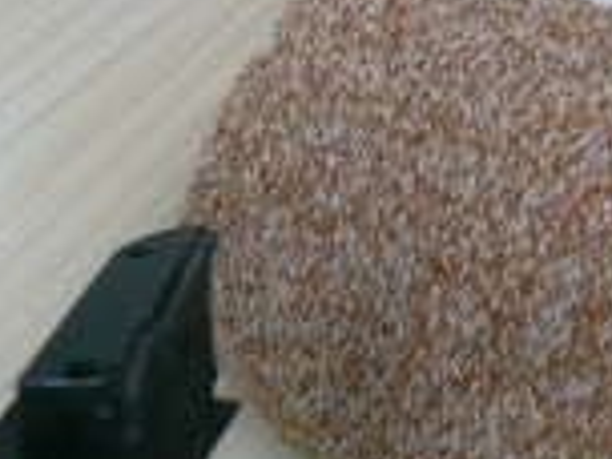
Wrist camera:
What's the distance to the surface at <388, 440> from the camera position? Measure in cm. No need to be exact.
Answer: 14 centimeters.
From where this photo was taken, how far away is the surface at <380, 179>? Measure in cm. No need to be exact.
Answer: That's 15 centimeters.
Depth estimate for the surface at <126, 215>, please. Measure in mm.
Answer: Approximately 210 millimeters.
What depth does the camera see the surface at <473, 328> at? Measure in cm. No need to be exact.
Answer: Its depth is about 14 centimeters.
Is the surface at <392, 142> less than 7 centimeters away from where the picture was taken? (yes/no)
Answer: No.
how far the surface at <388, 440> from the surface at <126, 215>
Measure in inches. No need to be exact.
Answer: About 4 inches, straight-line.
